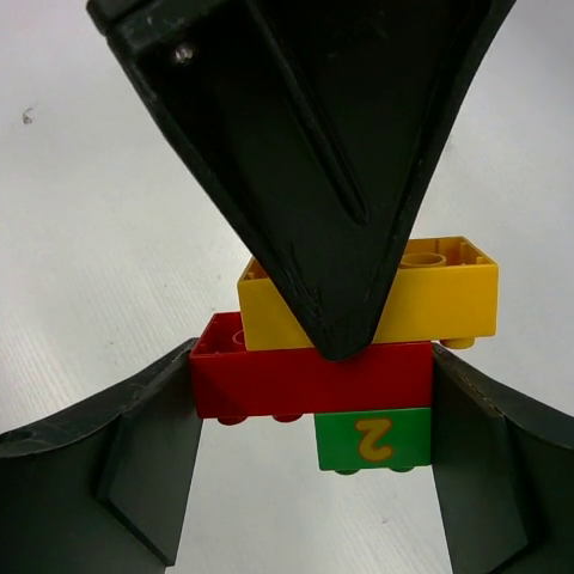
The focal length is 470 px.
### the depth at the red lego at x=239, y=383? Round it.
The scene depth at the red lego at x=239, y=383 is 5 inches.

